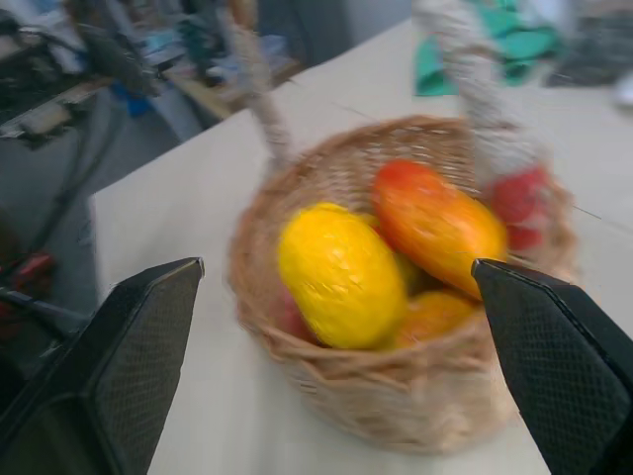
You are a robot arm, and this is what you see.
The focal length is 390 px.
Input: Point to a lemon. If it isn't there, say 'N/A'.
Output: (338, 274)
